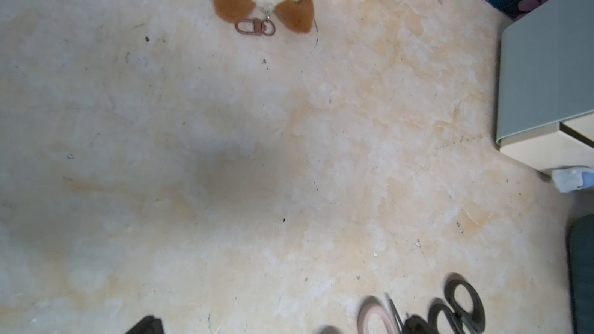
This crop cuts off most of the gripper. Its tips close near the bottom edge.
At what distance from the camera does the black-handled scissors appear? 22.4 cm.
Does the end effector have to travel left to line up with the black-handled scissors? No.
